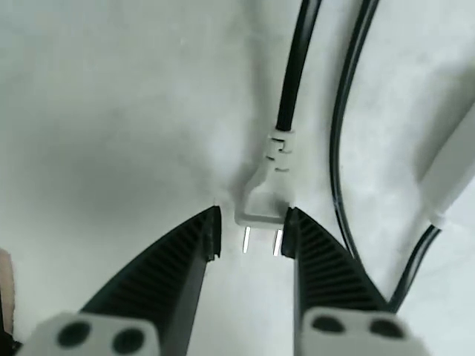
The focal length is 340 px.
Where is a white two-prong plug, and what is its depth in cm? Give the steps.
Position in the image: (268, 196)
Opposite edges: (245, 185), (293, 198)
Size in pixels = √((293 - 245)² + (198 - 185)²) = 50 px
Real size ≈ 1.9 cm
Depth = focal length · real size / size in pixels = 340 · 1.9 / 50 = 12.9 cm
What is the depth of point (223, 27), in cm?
11.3
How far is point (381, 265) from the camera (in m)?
0.153
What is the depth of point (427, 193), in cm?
13.1
